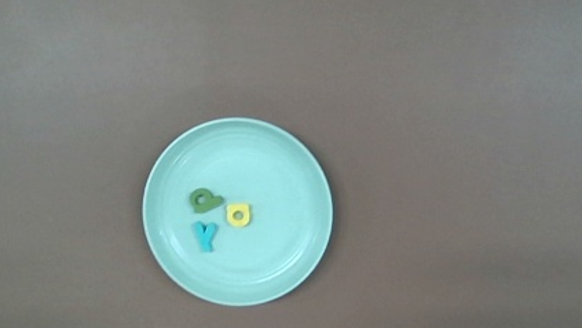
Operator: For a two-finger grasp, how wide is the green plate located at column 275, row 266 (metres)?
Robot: 0.201 m.
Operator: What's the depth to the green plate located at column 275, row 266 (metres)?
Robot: 0.585 m.
